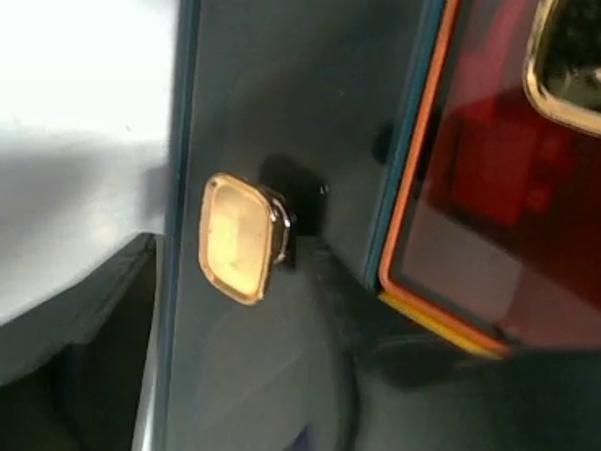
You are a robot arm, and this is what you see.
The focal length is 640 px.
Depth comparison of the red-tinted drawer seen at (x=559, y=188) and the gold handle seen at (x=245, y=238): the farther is the gold handle.
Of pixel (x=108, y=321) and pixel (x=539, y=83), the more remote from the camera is pixel (x=539, y=83).
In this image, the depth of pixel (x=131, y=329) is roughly 11.1 cm.
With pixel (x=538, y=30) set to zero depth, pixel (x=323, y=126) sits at 5.3 cm.
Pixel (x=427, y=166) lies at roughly 15.7 cm from the camera.
